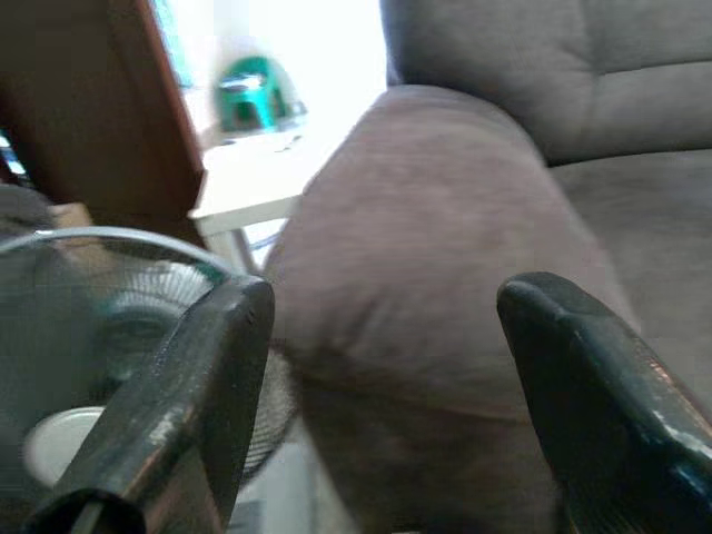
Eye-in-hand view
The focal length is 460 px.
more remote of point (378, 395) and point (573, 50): point (573, 50)
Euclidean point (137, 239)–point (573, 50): 0.65 m
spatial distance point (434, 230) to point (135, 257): 0.29 m
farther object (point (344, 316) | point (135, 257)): point (135, 257)
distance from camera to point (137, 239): 0.38 m
